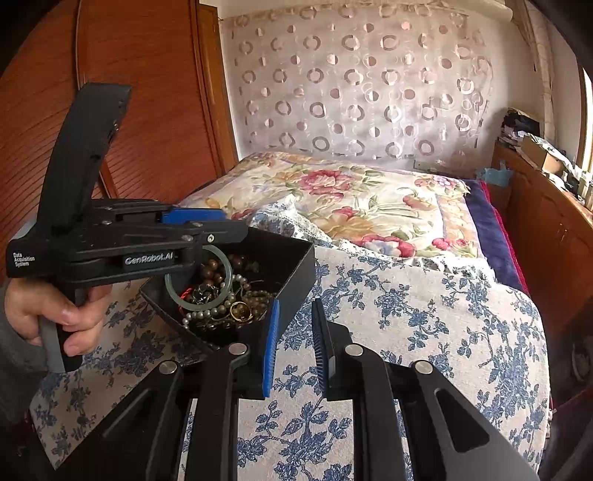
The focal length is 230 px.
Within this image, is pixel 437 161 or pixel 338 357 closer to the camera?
pixel 338 357

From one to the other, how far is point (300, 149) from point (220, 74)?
1111 millimetres

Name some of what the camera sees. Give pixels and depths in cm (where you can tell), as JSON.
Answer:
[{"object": "black open box", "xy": [297, 266]}, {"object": "flowered quilt", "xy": [352, 199], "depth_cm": 92.4}, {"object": "wooden headboard", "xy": [148, 111], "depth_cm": 72.2}, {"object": "gold ring", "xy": [241, 311]}, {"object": "pale green jade bangle", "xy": [178, 300]}, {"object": "cushion", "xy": [408, 315], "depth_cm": 19.7}]

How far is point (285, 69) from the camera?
1.506m

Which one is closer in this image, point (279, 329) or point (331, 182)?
point (279, 329)

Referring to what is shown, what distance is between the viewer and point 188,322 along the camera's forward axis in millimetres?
204

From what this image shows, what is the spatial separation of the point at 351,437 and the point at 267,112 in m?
2.241

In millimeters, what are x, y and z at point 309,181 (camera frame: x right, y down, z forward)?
(71, -341, 1103)

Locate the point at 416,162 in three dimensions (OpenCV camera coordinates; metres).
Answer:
(1.038, -0.744, 1.663)

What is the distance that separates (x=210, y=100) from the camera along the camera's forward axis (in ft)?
3.413

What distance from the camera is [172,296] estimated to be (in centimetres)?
19.5

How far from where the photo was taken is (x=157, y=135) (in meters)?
0.819

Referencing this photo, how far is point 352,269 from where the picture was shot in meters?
0.251

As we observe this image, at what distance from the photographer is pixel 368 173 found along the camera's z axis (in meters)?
1.120

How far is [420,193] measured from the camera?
0.933 metres

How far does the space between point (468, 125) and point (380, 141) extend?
2.662 feet

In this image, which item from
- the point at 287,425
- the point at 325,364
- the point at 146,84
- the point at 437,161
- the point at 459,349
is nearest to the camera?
the point at 325,364

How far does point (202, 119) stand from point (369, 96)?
128.4 centimetres
